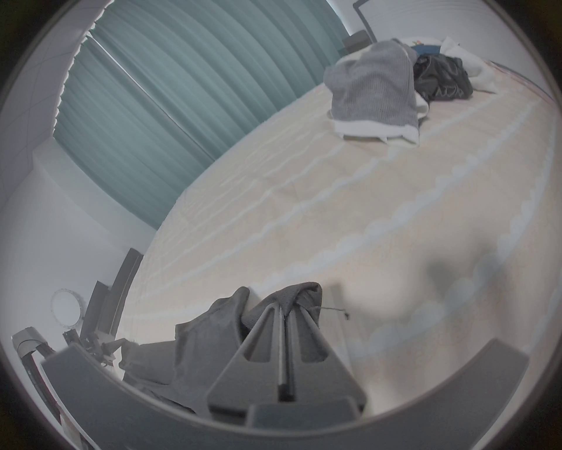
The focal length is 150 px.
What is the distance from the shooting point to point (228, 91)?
3.230ft

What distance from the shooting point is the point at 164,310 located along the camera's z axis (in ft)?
0.832

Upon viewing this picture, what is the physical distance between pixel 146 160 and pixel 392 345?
2186mm

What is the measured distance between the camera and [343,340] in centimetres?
8.6

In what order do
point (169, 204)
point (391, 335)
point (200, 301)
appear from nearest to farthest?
point (391, 335) < point (200, 301) < point (169, 204)

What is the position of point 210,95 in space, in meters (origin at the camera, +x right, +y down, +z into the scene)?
(-0.610, -1.111, 0.981)

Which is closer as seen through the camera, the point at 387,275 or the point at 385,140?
the point at 387,275

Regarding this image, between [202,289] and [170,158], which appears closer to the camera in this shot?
[202,289]

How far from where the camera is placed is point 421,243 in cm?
8.9

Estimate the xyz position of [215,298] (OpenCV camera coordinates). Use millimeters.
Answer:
(-89, 100, 185)

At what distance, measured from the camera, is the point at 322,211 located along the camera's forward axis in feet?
0.544

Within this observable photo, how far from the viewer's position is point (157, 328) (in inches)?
9.26

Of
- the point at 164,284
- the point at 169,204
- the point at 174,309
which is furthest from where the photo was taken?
the point at 169,204

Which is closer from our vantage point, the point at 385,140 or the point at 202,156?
the point at 385,140

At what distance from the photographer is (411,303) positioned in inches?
2.92

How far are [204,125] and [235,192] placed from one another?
1312 mm

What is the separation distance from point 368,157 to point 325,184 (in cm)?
6.7

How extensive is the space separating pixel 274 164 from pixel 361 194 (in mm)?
220

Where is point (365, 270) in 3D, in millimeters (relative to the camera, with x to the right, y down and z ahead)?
(66, 35, 106)

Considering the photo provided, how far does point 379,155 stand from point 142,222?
302.7cm

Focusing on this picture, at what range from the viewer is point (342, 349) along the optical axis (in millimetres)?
83

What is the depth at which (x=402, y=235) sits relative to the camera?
0.102 meters

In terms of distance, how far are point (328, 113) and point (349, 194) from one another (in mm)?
260
